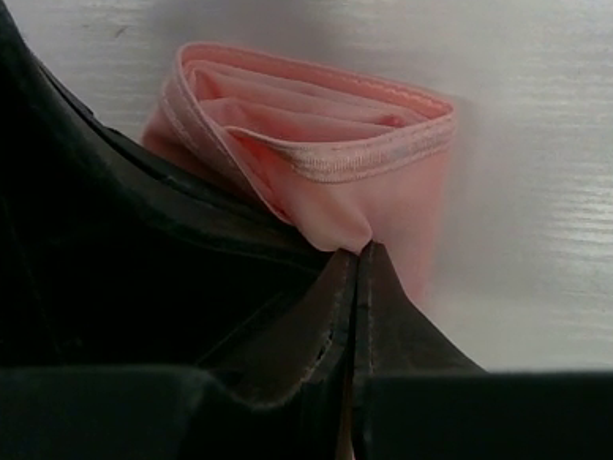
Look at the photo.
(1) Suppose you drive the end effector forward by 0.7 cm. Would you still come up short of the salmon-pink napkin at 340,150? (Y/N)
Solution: Y
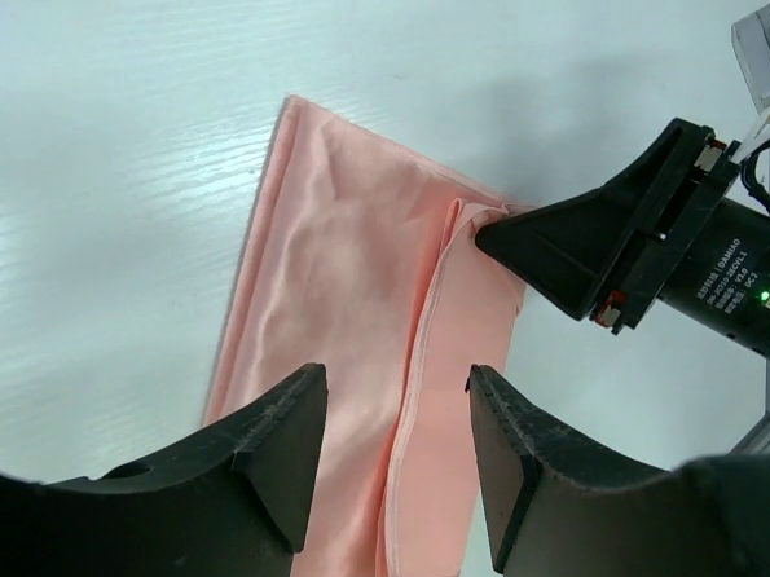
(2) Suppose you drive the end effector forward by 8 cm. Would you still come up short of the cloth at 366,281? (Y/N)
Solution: Y
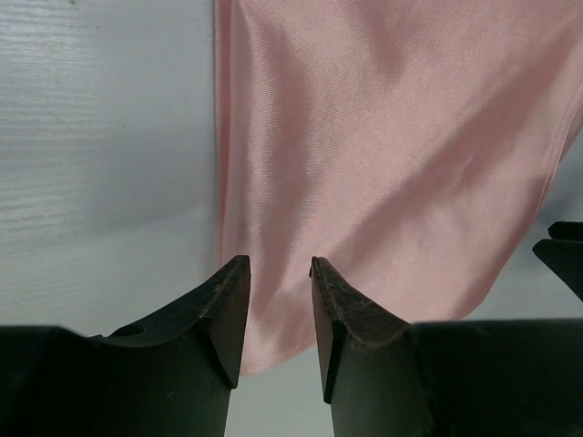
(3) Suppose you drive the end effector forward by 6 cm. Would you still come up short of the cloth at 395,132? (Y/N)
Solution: Y
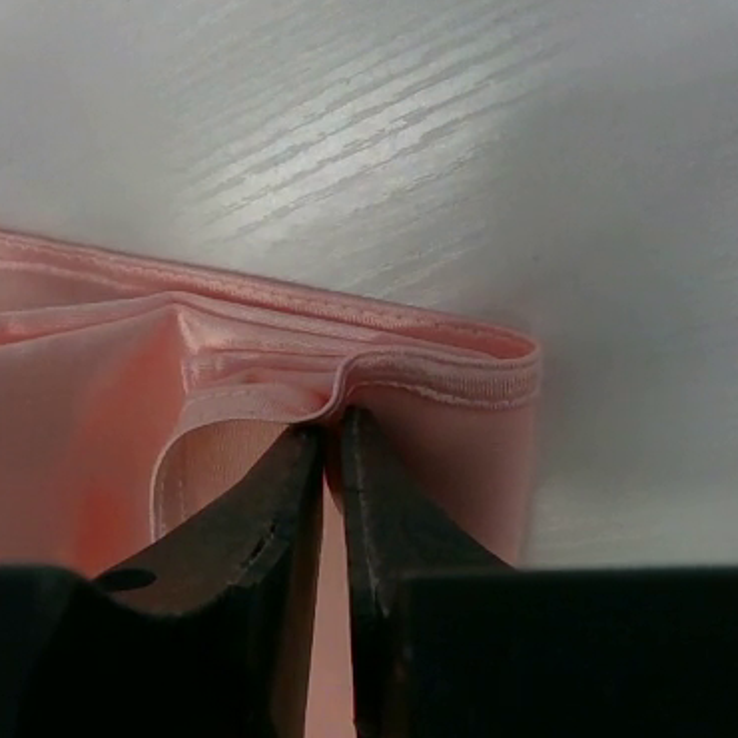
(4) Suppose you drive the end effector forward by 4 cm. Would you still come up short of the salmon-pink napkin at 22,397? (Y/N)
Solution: N
